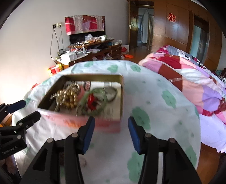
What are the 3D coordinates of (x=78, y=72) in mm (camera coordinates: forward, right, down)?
(327, -130, -98)

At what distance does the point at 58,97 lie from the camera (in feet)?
0.609

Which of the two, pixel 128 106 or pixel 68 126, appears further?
pixel 128 106

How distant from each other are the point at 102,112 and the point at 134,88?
0.122 metres

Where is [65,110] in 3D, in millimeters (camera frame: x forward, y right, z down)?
(197, -115, 36)

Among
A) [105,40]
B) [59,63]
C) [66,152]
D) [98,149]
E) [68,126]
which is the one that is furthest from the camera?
[105,40]

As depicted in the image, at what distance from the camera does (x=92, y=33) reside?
133.7cm

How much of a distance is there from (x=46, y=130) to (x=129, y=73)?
1.065ft

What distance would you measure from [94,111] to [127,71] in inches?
8.64

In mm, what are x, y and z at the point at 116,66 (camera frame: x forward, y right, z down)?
(350, 27, -124)

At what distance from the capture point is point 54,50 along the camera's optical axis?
1.054 meters

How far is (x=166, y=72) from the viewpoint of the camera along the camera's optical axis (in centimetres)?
42.7

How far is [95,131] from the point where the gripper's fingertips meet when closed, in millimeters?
55

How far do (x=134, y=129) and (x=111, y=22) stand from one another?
2490 millimetres

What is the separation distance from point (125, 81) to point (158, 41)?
9.542 ft

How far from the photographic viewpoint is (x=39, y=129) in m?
0.151

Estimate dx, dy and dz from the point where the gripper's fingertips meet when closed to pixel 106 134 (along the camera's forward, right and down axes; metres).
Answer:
(0.028, -0.009, 0.037)

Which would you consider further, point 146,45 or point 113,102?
point 146,45

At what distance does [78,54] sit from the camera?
1.116 m

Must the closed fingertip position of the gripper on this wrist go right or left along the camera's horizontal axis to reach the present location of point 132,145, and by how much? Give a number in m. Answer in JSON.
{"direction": "right", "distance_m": 0.040}

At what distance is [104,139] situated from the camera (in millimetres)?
149

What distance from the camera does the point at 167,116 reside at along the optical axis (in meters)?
0.172

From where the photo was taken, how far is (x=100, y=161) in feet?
0.388

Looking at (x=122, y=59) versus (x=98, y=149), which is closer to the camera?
(x=98, y=149)

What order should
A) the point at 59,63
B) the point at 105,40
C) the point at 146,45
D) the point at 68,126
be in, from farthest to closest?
the point at 146,45, the point at 105,40, the point at 59,63, the point at 68,126

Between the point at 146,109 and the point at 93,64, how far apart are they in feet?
0.982

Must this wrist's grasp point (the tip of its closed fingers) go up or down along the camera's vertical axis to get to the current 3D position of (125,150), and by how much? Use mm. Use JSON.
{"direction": "down", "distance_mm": 60}
